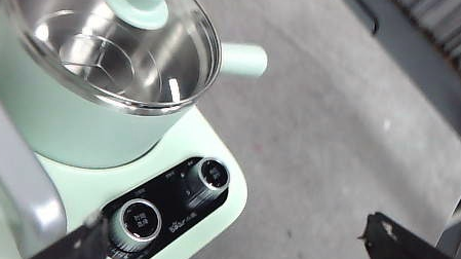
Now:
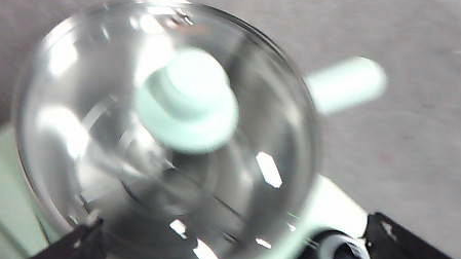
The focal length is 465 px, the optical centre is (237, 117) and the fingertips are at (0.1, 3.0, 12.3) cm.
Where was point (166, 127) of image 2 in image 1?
[122, 5]
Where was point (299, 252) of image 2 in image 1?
[177, 163]
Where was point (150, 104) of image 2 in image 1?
out of view
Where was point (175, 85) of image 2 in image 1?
out of view
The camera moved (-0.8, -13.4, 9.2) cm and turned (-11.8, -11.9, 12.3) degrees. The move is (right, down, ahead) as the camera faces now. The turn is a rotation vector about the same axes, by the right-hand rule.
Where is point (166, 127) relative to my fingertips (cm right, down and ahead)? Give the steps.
Same point in image 1: (122, 5)
Lens distortion: small
Without the rotation = (122, 5) rotated by (11.8, 11.9, -12.3) degrees = (184, -78)
Disparity in y = -78 - 127 = -205 px
Pixels from centre = -78 - 117 = -195 px
Depth = (focal length * move down - pixels from centre * move ahead) / disparity = (465 * (-13.4) - (-195) * 9.2) / (-205) = (-6231 - (-1794)) / (-205) = -4437 / (-205) = 21.6 cm
Right of the camera = (x - centre x) * depth / focal length = (166 - 237) * 21.6 / 465 = -3.3 cm
Down from the camera = (y - centre y) * depth / focal length = (127 - 117) * 21.6 / 465 = 0.5 cm
Offset = (right, down, depth) - fingertips = (-3.3, 0.5, 21.6) - (0.1, 3.0, 12.3) = (-3.4, -2.5, 9.3) cm
Would the fingertips close on that exact spot? no
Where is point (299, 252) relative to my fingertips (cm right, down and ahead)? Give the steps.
Same point in image 1: (177, 163)
Lens distortion: small
Without the rotation = (177, 163) rotated by (11.8, 11.9, -12.3) degrees = (274, 69)
Disparity in y = 69 - 252 = -183 px
Pixels from centre = 69 - 117 = -48 px
Depth = (focal length * move down - pixels from centre * move ahead) / disparity = (465 * (-13.4) - (-48) * 9.2) / (-183) = (-6231 - (-441.6)) / (-183) = -5789.4 / (-183) = 31.6 cm
Right of the camera = (x - centre x) * depth / focal length = (299 - 237) * 31.6 / 465 = 4.2 cm
Down from the camera = (y - centre y) * depth / focal length = (252 - 117) * 31.6 / 465 = 9.2 cm
Offset = (right, down, depth) - fingertips = (4.2, 9.2, 31.6) - (0.1, 3.0, 12.3) = (4.1, 6.2, 19.3) cm
Would the fingertips close on that exact spot? no
